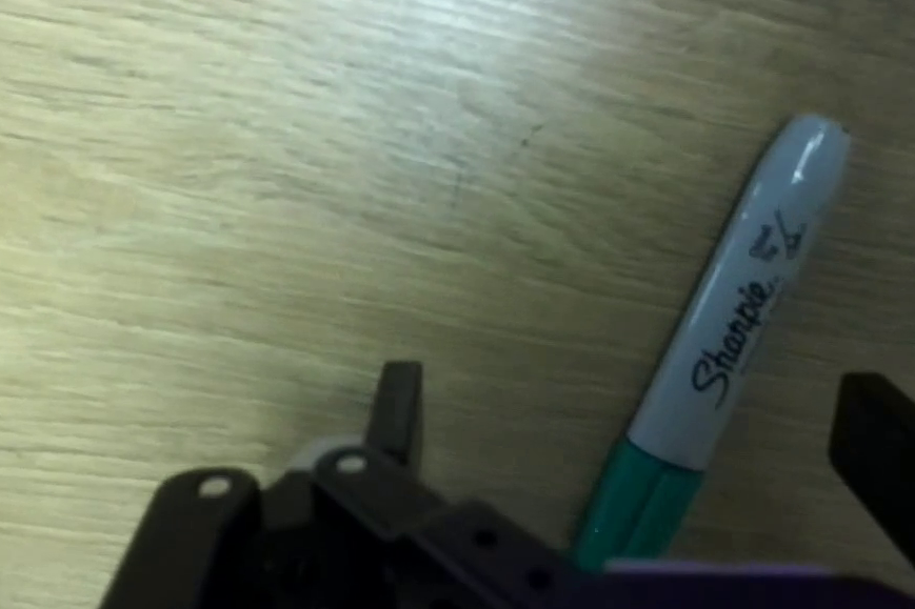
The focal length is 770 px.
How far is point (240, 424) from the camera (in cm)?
20.6
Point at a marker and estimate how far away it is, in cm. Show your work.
Position in the image: (647, 488)
Endpoints: (677, 329), (749, 365)
Size in the image = sqrt((749 - 677)^2 + (365 - 329)^2) = 80 px
Real size ≈ 2.0 cm
Depth = focal length * real size / size in the image = 770 * 2.0 / 80 = 19.2 cm
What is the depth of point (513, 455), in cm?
20.9
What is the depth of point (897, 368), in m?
0.206
